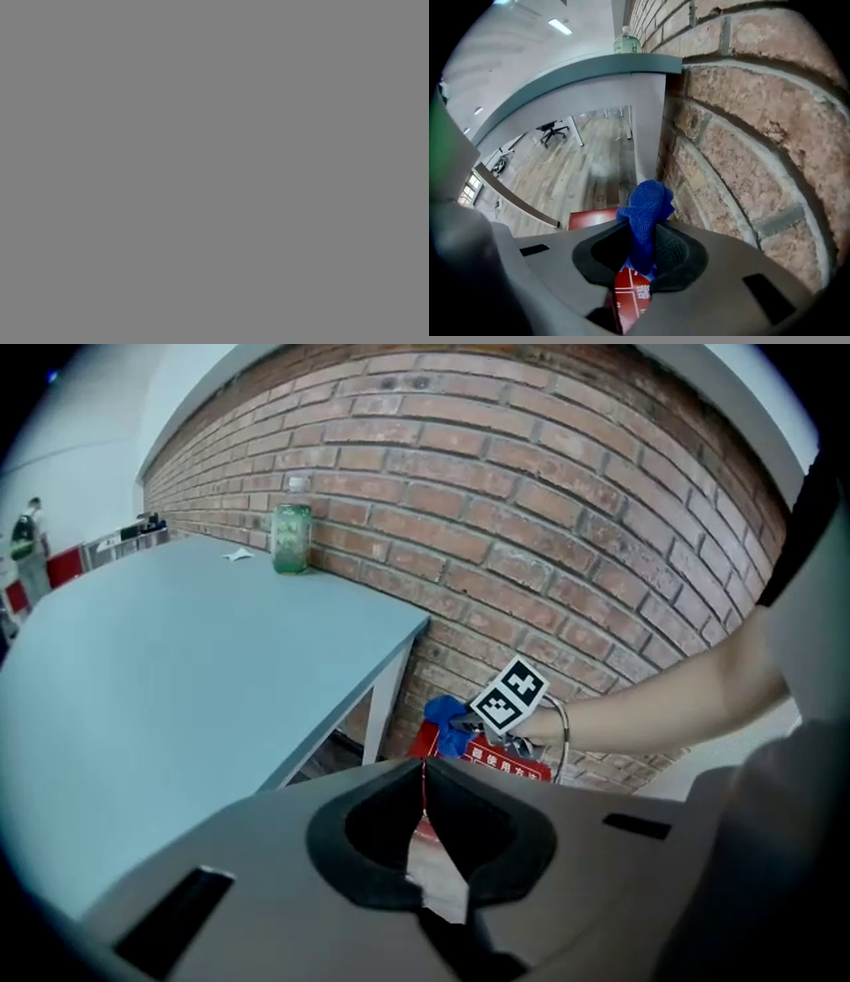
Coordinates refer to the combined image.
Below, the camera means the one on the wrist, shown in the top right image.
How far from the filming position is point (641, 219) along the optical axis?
0.298ft

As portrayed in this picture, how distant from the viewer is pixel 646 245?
8.5 cm

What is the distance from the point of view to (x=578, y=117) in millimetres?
2457

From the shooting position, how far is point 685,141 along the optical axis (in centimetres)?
15.6

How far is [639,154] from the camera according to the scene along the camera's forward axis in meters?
0.230

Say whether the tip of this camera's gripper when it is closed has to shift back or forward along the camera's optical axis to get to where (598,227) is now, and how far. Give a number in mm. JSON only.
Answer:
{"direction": "back", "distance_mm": 31}

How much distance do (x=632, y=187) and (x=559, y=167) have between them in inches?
39.66

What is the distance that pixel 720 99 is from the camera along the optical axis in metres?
0.073

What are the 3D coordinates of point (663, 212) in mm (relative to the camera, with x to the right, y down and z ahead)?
(26, 49, 104)

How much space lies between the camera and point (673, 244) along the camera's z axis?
0.065 meters

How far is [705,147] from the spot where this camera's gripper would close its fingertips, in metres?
0.121

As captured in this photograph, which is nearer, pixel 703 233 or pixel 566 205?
pixel 703 233

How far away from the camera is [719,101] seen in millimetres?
76

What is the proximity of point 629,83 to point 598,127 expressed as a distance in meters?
1.977

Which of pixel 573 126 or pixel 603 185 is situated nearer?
pixel 603 185

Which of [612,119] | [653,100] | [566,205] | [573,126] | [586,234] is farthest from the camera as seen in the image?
[612,119]

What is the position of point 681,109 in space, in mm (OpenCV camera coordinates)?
(69, -100, 146)

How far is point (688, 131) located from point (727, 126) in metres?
0.071

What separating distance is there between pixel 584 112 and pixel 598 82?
0.053 m

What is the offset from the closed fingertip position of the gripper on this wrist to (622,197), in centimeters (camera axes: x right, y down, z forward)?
(-13.9, 18.4, 67.4)

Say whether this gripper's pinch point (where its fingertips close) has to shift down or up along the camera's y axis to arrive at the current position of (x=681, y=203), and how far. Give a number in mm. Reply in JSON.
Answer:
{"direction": "down", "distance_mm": 22}

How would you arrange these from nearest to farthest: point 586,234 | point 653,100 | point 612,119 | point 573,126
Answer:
point 586,234 → point 653,100 → point 573,126 → point 612,119

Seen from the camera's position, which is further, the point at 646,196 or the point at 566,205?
the point at 566,205

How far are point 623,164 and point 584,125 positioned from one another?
1.696 meters

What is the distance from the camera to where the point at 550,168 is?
1050 millimetres

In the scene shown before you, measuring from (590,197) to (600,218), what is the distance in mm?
723

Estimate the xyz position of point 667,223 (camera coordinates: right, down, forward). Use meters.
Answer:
(0.026, 0.055, 0.091)
